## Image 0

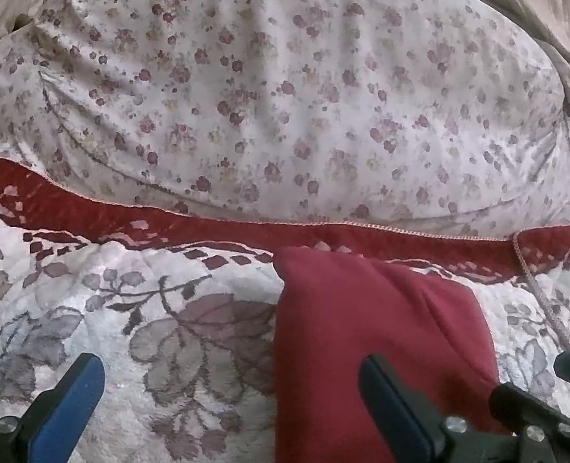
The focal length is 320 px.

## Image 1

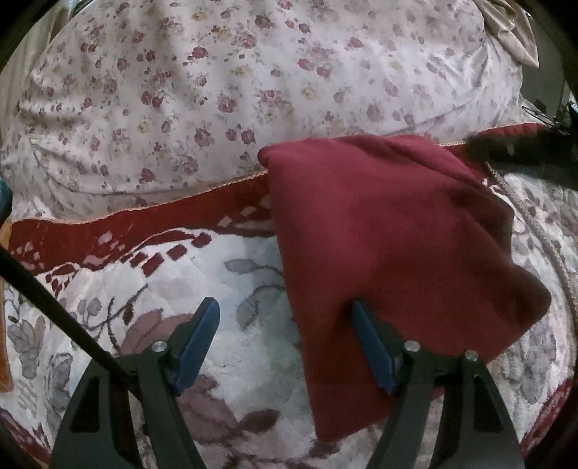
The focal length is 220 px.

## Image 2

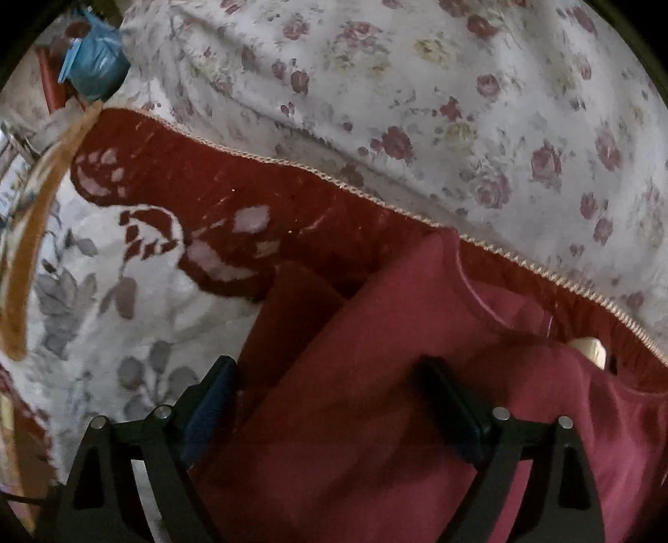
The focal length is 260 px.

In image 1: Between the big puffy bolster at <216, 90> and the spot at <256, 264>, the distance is 25.7cm.
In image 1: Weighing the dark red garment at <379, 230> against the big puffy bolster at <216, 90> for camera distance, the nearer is the dark red garment.
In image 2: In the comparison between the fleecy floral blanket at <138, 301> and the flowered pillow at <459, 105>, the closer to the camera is the flowered pillow.
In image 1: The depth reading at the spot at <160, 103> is 25.3cm.
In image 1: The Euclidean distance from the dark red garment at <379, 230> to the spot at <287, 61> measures 29.3cm.
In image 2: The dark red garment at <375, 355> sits 9.9cm from the camera.
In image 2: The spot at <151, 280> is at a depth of 17.9cm.
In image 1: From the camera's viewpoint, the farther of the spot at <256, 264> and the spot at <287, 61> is the spot at <287, 61>.
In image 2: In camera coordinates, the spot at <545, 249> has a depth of 14.4cm.
